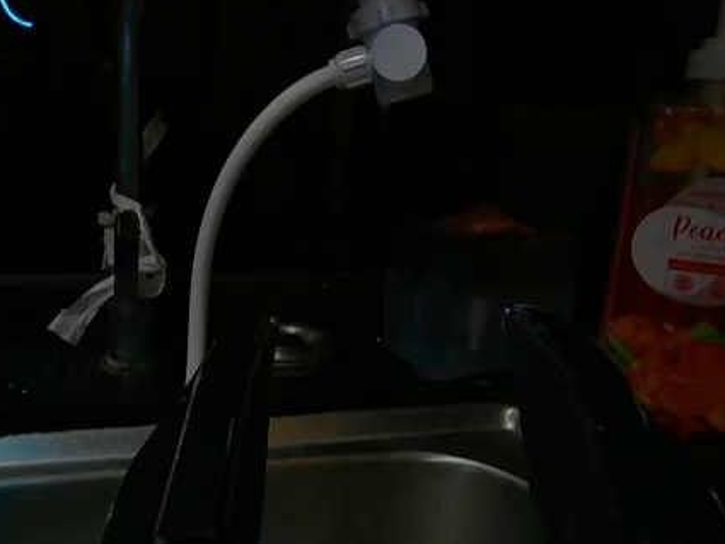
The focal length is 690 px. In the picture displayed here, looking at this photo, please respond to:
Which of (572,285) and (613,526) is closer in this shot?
(613,526)

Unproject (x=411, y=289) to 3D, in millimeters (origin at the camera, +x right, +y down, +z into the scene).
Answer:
(37, 12, 522)

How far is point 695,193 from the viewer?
16.72 inches

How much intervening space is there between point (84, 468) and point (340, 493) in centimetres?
16.6

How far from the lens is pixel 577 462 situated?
0.08 m

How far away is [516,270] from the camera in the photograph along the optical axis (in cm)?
51.4

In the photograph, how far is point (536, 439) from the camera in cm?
9.3

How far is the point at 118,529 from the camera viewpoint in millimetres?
68

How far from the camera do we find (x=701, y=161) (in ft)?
1.38

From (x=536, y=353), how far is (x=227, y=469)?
45 millimetres

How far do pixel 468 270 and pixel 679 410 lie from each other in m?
0.16

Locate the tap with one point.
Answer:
(371,21)

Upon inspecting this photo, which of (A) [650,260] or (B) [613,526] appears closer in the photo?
(B) [613,526]

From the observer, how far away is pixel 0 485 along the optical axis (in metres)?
0.41

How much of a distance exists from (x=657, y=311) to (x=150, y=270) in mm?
323

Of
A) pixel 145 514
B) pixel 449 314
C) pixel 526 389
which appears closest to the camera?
pixel 145 514

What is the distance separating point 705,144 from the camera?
418 mm

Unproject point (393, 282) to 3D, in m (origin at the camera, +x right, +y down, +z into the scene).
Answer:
(0.023, 0.007, 0.543)
